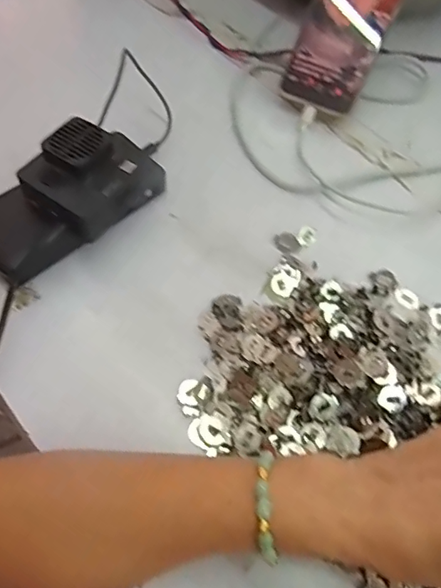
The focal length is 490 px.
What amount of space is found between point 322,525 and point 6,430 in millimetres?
211

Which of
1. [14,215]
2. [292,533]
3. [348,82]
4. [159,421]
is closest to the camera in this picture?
[292,533]

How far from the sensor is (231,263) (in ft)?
1.305

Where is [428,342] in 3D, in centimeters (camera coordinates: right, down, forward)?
(15.5, 3.6, 37.5)

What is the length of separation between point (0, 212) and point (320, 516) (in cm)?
31.0

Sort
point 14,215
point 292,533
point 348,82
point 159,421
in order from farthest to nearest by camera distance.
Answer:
point 348,82
point 14,215
point 159,421
point 292,533

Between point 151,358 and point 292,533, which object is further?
point 151,358

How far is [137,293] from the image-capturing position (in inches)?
14.68

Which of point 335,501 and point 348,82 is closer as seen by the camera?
point 335,501

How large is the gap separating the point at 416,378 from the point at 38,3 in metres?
0.578

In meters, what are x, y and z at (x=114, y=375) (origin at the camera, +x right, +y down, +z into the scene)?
(-0.075, 0.057, 0.346)

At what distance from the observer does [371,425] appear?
334mm

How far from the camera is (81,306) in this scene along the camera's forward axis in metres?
0.364

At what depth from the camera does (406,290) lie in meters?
0.394

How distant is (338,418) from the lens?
0.335m

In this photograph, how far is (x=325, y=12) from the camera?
0.459 m

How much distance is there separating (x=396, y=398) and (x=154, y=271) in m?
0.197

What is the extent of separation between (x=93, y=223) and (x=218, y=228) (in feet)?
0.349

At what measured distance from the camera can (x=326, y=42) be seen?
46.4 cm

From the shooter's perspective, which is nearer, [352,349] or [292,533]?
[292,533]

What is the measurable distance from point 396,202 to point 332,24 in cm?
18.0

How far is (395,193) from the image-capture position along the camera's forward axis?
1.454ft

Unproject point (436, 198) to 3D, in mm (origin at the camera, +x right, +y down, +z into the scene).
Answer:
(191, -85, 443)
